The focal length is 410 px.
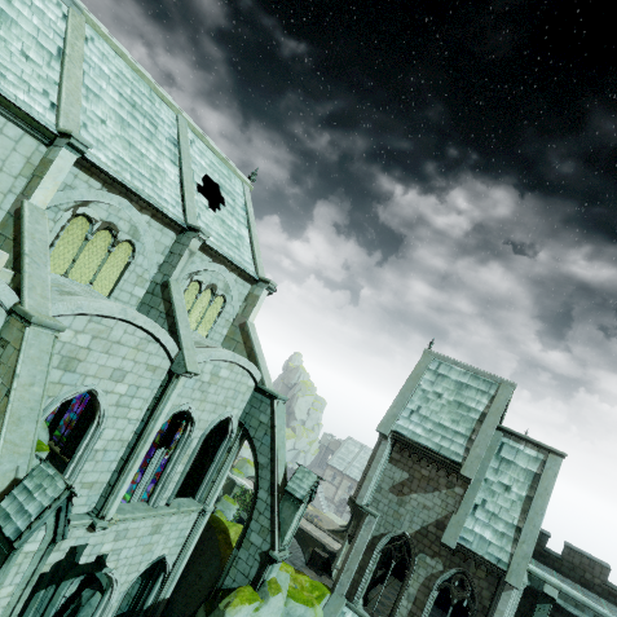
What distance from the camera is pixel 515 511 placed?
19486mm

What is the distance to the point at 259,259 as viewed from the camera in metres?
24.5

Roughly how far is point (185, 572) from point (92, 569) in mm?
5192

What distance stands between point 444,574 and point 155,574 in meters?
13.8

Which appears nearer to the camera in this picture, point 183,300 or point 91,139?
point 91,139

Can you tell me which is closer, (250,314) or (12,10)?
(12,10)

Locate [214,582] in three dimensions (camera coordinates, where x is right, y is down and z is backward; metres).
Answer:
(-4.34, 12.92, -19.79)

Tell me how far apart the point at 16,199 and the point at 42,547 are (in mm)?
10240

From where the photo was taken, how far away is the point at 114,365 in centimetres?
1460

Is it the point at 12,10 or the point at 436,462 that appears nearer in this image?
the point at 12,10

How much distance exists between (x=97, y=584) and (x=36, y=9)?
83.8ft

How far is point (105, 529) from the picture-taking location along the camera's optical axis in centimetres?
1565

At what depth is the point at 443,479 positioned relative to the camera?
2077 cm

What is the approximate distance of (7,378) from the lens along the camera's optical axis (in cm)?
1064

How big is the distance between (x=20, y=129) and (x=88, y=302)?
5.59 m

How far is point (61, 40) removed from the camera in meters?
16.1

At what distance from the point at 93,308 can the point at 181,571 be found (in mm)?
14258

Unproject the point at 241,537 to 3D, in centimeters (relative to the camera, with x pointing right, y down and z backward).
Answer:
(-295, 1039, -1898)

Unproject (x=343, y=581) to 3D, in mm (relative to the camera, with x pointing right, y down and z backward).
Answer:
(1886, 14065, -21067)

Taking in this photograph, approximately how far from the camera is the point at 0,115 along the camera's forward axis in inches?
508

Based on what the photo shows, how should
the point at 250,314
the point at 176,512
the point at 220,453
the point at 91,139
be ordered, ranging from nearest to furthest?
the point at 91,139, the point at 176,512, the point at 220,453, the point at 250,314

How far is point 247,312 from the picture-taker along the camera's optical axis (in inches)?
916

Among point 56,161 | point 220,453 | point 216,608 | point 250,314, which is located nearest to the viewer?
point 56,161
